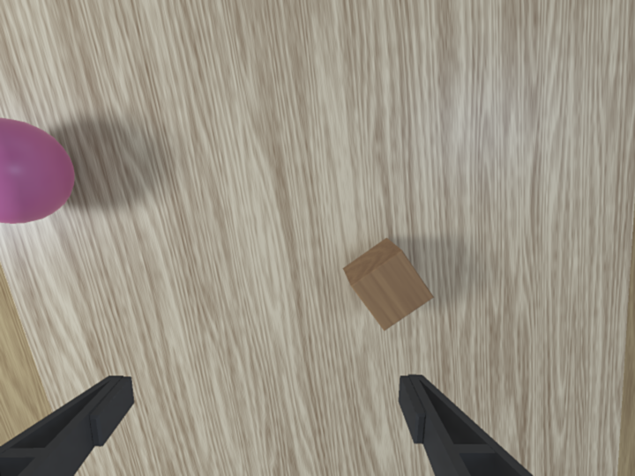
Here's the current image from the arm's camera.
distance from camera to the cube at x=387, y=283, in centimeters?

The camera is 24.9 centimeters from the cube at x=387, y=283.

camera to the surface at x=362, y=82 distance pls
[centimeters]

The surface at x=362, y=82 sits about 26.1 centimeters away.

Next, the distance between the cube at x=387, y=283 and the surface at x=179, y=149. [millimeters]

182 millimeters or so.

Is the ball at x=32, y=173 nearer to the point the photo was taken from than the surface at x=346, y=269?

Yes.

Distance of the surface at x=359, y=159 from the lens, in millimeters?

Depth: 273 millimeters.

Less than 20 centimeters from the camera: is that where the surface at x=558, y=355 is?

No.

